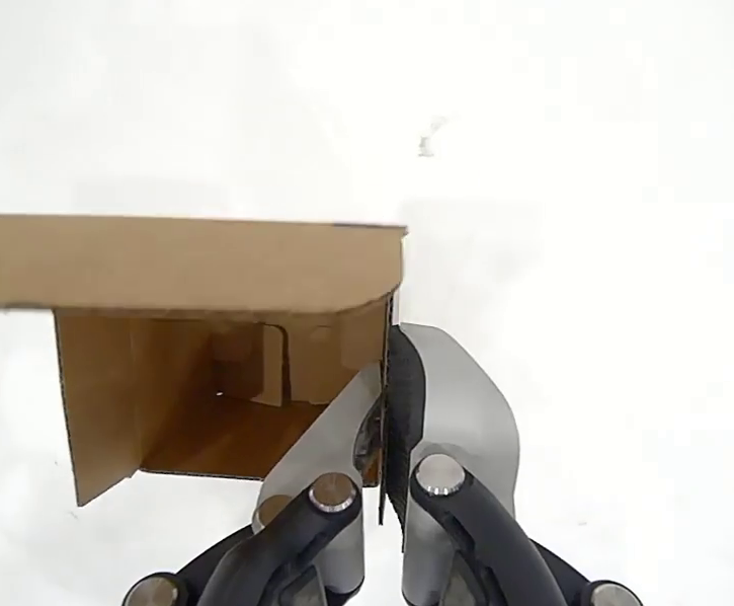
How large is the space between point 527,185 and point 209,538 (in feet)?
0.807

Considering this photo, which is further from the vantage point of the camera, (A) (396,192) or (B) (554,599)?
(A) (396,192)

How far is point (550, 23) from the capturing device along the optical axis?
22.7 centimetres

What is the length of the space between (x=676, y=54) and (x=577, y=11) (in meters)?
0.052

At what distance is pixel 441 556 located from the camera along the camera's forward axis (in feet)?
0.262

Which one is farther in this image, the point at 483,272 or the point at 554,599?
the point at 483,272

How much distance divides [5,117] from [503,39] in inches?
9.52

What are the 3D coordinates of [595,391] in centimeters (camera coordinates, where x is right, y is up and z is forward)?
(11.4, -4.4, 23.7)

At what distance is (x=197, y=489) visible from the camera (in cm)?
25.7

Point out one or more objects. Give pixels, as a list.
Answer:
- carton (86,259)

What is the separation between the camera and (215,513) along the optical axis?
0.845 ft

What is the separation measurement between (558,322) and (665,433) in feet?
0.277

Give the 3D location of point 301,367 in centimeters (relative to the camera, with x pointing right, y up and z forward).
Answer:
(-3.2, -2.8, 22.2)

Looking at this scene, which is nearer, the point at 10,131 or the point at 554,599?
the point at 554,599

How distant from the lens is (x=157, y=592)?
0.072 m

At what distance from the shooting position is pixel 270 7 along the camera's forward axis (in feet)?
0.779

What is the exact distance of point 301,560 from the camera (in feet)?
0.245

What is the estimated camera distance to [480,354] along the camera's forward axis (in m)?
0.241
